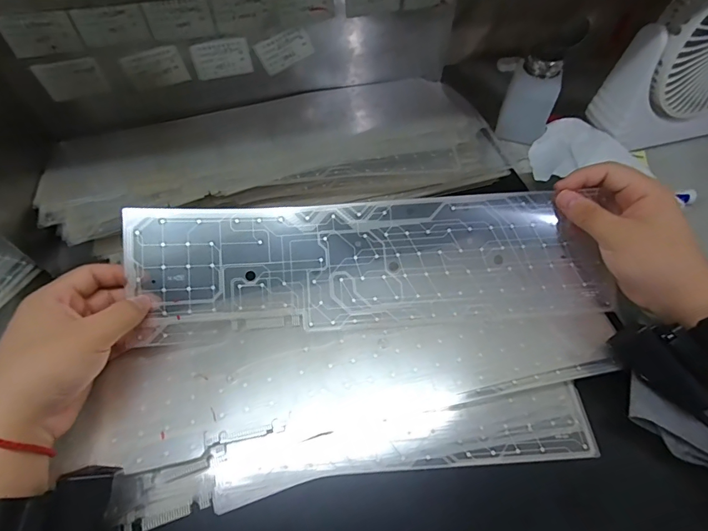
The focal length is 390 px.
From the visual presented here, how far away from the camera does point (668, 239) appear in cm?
29.3

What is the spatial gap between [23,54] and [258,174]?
253 millimetres

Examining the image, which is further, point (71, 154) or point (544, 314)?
point (71, 154)

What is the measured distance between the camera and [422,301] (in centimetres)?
34.6

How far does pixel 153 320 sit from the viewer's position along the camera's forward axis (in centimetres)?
32.1

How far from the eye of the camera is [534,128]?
1.569 feet

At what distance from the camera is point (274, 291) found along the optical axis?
0.344 meters

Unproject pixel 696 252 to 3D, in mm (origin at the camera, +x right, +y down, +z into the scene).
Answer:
(254, -10, 292)

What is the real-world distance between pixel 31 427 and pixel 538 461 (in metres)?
0.345

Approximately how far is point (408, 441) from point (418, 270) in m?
0.140

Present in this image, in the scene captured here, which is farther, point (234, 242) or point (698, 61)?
point (698, 61)

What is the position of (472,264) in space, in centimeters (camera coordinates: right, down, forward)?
(10.6, -0.1, 35.3)

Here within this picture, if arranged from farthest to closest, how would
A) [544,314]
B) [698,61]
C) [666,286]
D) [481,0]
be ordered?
1. [481,0]
2. [698,61]
3. [544,314]
4. [666,286]

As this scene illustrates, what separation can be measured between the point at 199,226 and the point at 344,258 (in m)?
0.127

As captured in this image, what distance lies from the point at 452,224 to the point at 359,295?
10.5 centimetres

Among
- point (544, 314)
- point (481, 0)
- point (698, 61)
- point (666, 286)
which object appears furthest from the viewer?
point (481, 0)

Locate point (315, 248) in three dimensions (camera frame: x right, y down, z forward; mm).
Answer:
(-34, -15, 351)

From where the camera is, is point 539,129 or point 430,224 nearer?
point 430,224

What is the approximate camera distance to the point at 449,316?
34.4 centimetres

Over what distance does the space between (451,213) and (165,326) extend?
26.2cm

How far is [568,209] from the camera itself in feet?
1.112

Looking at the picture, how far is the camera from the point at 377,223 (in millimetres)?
352

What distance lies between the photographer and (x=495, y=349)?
0.332 m
